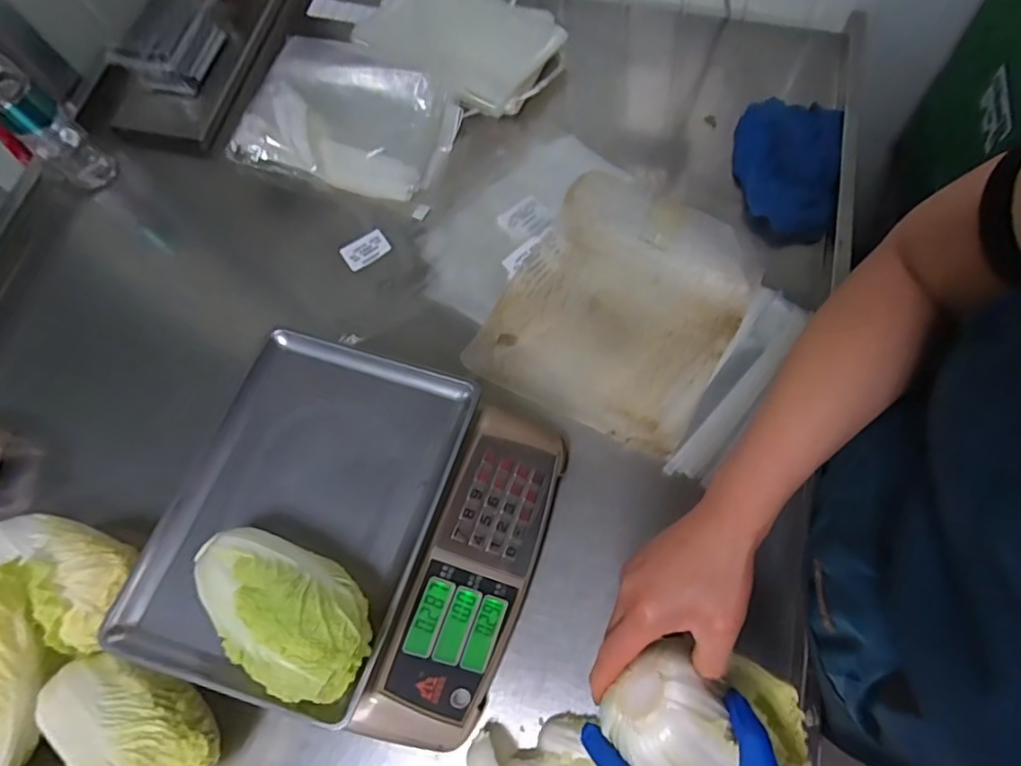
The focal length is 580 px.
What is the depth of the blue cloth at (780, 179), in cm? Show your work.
Endpoints: (777, 98), (777, 244)
Real size ≈ 19.2 cm
Apparent size = 244 − 98 = 146 px
Depth = focal length × real size / apparent size = 580 × 19.2 / 146 = 76.3 cm
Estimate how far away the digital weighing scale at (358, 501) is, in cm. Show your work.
Endpoints: (181, 486), (523, 607)
Real size ≈ 35.5 cm
Apparent size = √((523 − 181)² + (607 − 486)²) = 363 px
Depth = focal length × real size / apparent size = 580 × 35.5 / 363 = 56.7 cm
